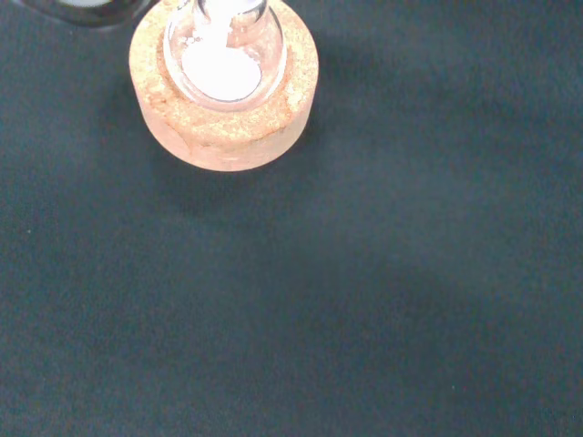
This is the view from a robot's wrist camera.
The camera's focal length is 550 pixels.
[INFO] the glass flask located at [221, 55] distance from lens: 8.7 in
